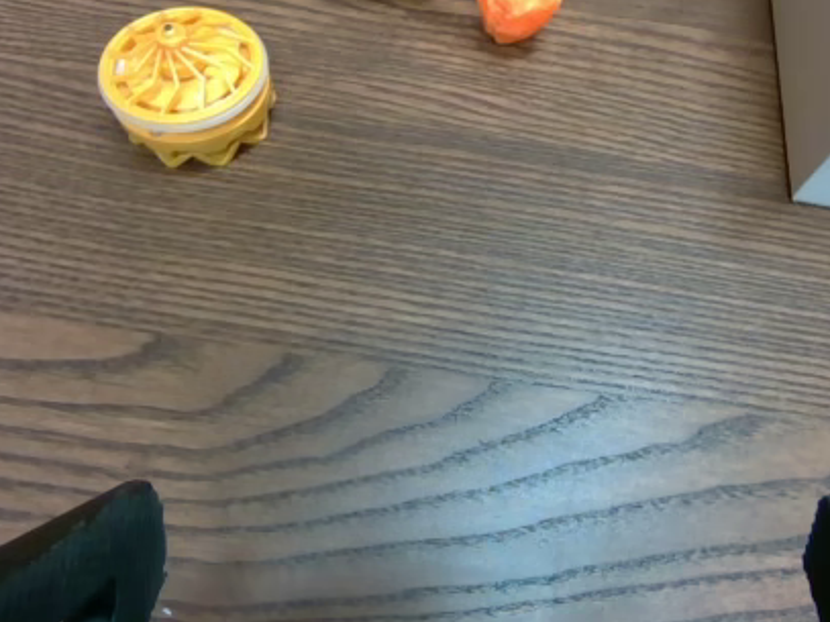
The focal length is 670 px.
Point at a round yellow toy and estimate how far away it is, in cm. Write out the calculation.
Position in the image: (186, 86)
Opposite edges: (101, 90), (270, 83)
Span in the image = √((270 - 101)² + (90 - 83)²) = 169 px
Real span ≈ 5.0 cm
Depth = focal length × real span / span in the image = 670 × 5.0 / 169 = 19.8 cm
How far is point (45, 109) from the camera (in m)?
0.223
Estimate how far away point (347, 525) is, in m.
0.176
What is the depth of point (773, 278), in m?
0.227
